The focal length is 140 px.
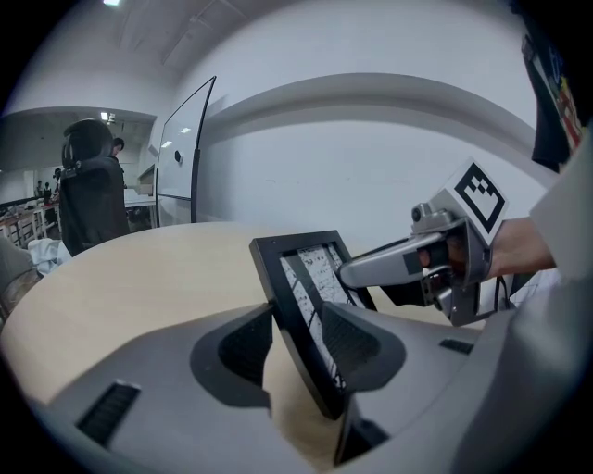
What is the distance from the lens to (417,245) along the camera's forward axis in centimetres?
9.4

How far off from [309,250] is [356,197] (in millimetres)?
592

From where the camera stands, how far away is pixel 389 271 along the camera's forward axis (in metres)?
0.107

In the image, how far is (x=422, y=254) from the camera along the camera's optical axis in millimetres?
95

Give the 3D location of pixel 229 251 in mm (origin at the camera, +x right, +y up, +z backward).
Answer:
(-190, -44, -370)

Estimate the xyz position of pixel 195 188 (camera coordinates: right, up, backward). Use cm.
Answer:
(-66.1, 31.3, -77.4)

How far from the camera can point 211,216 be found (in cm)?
124.4

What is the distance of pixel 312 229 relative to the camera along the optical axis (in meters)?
0.756

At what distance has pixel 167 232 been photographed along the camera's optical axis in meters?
0.427

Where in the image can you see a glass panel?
(181, 153)

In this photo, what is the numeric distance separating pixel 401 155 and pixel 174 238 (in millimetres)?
964

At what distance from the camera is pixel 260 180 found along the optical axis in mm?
875

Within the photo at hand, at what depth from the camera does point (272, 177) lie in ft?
2.711

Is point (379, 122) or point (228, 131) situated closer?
point (379, 122)

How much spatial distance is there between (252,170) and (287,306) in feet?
3.265

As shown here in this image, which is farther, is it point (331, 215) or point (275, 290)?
point (331, 215)

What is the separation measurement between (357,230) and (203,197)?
1.476 metres

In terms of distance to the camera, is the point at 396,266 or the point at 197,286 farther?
the point at 197,286
